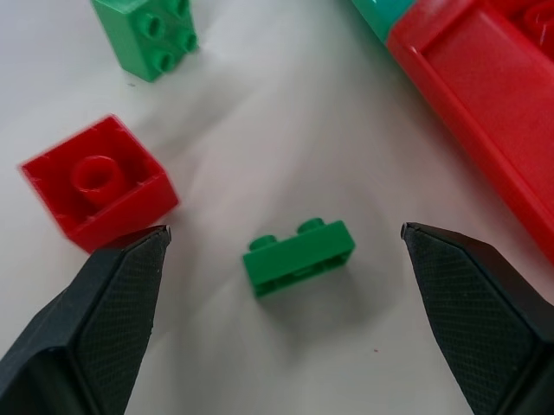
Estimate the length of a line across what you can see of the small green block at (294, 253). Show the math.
Physical size: about 3.2 cm
Endpoints: (246, 272), (349, 232)
Size in the image = sqrt((349 - 246)^2 + (272 - 232)^2) = 110 px
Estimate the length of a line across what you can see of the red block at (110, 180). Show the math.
Physical size: about 3.1 cm
Endpoints: (51, 213), (152, 158)
Size in the image = sqrt((152 - 51)^2 + (213 - 158)^2) = 115 px
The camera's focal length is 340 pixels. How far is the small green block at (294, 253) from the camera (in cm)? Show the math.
Depth = focal length * physical size / size in the image = 340 * 3.2 / 110 = 9.9 cm
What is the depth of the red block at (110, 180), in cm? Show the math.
Depth = focal length * physical size / size in the image = 340 * 3.1 / 115 = 9.2 cm
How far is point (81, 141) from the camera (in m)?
0.104
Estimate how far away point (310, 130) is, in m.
0.141
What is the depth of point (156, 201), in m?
0.106
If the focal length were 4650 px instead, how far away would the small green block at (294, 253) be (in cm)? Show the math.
Depth = focal length * physical size / size in the image = 4650 * 3.2 / 110 = 135.3 cm
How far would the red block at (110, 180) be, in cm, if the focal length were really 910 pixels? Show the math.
Depth = focal length * physical size / size in the image = 910 * 3.1 / 115 = 24.5 cm
